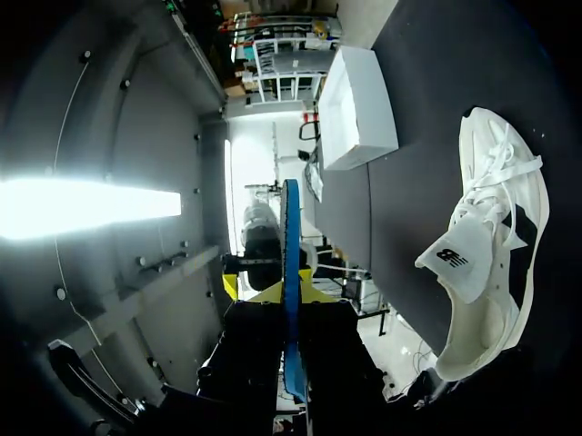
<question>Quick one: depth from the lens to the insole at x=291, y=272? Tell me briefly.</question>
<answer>That's 0.3 feet.</answer>
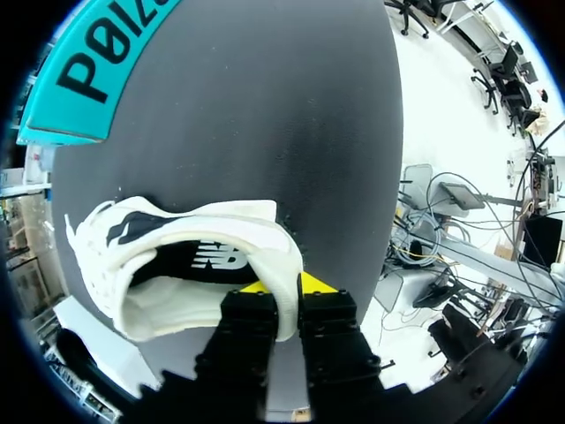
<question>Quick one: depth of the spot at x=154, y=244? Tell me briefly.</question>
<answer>That's 0.3 feet.</answer>
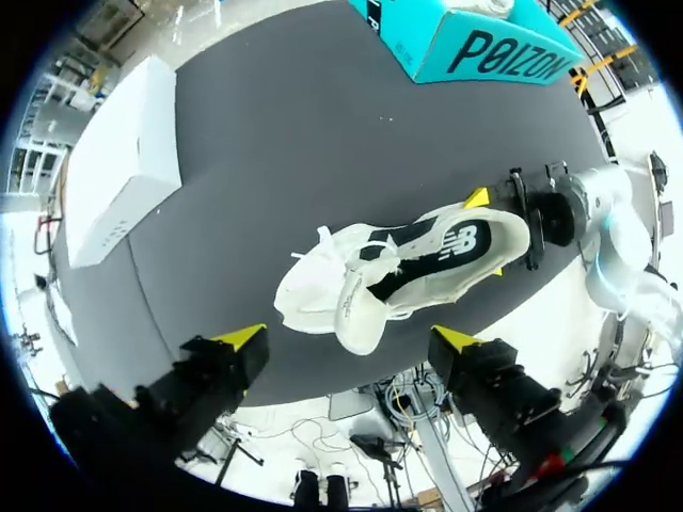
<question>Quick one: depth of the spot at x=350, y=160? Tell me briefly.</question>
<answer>That's 0.9 feet.</answer>
